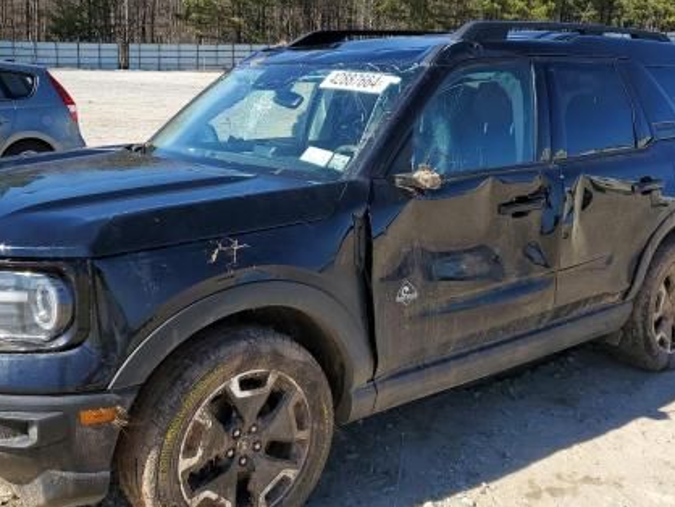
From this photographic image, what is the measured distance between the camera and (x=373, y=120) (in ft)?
11.3

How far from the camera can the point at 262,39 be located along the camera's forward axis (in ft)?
221

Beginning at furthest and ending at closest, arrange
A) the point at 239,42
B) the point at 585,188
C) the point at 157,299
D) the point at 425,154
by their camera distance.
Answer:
the point at 239,42, the point at 585,188, the point at 425,154, the point at 157,299

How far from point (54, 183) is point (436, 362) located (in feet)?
5.58

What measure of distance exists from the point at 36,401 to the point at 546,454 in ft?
7.89

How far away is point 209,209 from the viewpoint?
2845 millimetres

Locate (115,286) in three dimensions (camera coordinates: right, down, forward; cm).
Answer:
(-69, 10, 259)

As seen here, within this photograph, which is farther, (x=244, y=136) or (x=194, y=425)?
(x=244, y=136)

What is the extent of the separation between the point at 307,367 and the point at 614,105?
2361 millimetres

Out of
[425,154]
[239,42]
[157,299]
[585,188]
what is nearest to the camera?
[157,299]

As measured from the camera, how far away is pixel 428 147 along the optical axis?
3.48m

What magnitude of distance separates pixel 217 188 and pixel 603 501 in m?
2.06

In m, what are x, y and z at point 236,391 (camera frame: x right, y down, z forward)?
(-0.35, 0.48, 2.93)

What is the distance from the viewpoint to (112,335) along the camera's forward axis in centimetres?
259

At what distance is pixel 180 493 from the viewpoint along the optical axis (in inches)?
113

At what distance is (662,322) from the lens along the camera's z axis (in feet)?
16.1

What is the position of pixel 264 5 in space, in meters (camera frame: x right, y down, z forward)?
(-5.62, -18.91, 64.26)

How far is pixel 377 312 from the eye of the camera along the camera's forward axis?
3.24m

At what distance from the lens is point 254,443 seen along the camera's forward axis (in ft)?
9.98

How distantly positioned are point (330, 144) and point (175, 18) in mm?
74075

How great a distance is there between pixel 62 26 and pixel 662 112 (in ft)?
220

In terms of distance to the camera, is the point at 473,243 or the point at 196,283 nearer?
the point at 196,283
